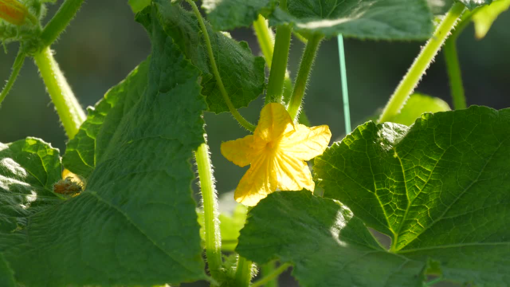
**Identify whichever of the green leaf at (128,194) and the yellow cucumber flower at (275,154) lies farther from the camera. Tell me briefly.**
That would be the yellow cucumber flower.

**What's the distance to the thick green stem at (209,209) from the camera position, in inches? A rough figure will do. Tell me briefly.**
About 15 in from the camera.

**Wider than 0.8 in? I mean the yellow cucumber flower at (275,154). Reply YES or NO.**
YES.

